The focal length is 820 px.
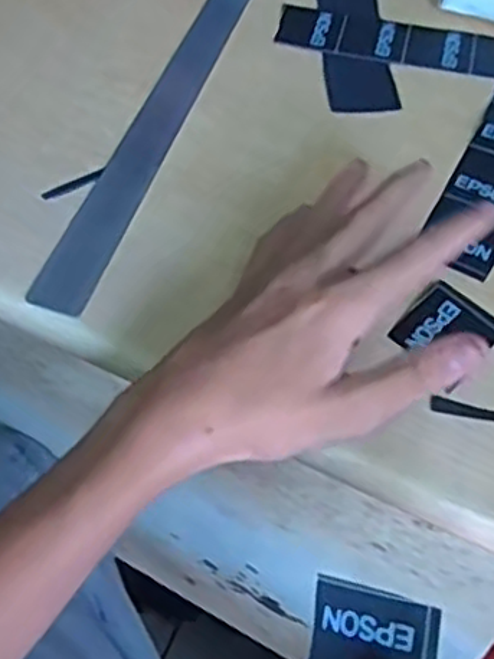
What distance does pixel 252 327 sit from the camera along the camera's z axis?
1.080ft

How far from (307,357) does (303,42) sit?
0.830 feet

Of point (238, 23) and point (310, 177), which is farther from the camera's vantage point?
point (238, 23)

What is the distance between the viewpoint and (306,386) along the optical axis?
32.5 centimetres

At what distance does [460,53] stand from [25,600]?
384mm

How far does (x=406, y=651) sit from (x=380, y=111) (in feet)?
0.958

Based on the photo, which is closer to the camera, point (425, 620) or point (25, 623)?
point (425, 620)

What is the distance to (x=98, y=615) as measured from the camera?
605 millimetres

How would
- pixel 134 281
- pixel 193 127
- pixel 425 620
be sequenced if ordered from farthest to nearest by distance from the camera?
pixel 193 127 > pixel 134 281 > pixel 425 620

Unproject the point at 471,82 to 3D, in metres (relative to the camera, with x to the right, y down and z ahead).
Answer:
(0.131, -0.144, 0.473)

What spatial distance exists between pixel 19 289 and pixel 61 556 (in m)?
0.136

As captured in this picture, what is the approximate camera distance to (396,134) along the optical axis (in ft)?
1.486

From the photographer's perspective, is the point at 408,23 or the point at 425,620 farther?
the point at 408,23

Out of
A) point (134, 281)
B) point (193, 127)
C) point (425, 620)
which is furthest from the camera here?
point (193, 127)

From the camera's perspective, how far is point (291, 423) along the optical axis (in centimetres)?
32.5

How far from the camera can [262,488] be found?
1.619 ft

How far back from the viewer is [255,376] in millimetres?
324

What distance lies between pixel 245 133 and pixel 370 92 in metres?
0.080

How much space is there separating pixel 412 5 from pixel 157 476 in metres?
0.356

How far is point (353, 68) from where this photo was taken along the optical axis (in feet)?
1.577

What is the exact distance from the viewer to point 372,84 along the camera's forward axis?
0.473m

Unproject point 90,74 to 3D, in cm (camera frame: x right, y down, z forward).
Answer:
(-9.3, -15.1, 47.1)

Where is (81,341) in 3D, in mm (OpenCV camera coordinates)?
(-79, 6, 388)
